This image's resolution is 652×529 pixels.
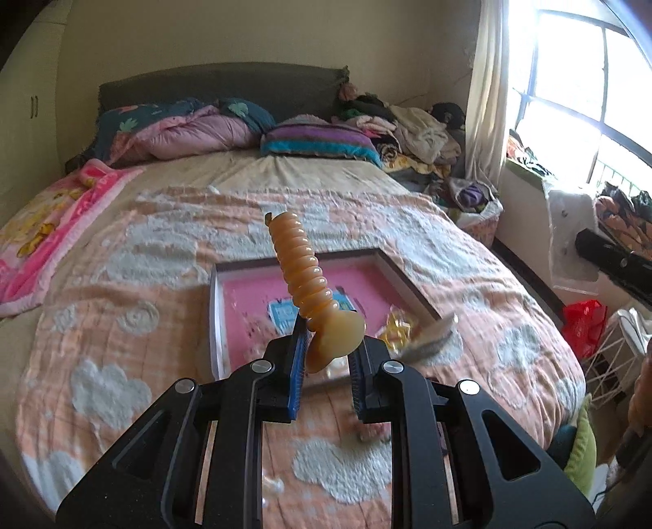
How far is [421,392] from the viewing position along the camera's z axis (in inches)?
2.57

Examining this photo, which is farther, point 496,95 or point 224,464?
point 496,95

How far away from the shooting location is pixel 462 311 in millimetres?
395

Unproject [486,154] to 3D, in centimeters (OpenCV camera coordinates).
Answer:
(120.8, -78.6, 147.9)

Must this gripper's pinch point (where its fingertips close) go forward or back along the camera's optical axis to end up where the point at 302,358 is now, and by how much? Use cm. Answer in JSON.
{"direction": "back", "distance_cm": 4.1}

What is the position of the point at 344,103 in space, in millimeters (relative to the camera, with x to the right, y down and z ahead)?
(155, -1220, 1699)

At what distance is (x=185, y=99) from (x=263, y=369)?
5.101 feet

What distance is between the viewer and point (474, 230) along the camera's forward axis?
1.385 metres

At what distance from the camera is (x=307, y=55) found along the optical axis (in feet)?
5.329

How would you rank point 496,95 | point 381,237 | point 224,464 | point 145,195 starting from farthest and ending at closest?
point 496,95, point 145,195, point 381,237, point 224,464

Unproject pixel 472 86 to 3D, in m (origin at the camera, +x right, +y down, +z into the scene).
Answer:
(1.117, -1.309, 1.320)

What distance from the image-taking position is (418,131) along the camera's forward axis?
154.6cm

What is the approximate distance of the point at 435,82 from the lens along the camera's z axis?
1.785 m

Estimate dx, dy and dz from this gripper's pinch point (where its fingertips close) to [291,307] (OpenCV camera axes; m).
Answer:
(-0.049, 0.036, 0.237)

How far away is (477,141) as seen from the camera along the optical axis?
1.493 metres

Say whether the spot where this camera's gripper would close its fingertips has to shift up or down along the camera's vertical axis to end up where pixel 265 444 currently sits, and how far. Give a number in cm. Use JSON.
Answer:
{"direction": "down", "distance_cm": 15.6}

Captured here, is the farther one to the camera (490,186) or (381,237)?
(490,186)

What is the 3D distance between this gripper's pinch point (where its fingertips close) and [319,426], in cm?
17.4

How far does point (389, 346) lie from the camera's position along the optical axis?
1.029 ft

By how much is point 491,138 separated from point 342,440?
2007mm

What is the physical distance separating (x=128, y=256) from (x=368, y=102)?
1.955 m

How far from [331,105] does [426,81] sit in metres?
1.076

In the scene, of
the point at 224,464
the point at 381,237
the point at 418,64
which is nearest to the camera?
the point at 224,464

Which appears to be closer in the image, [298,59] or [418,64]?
[298,59]

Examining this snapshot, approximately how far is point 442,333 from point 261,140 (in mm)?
1157

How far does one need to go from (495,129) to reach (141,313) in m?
2.114

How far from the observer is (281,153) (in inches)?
44.70
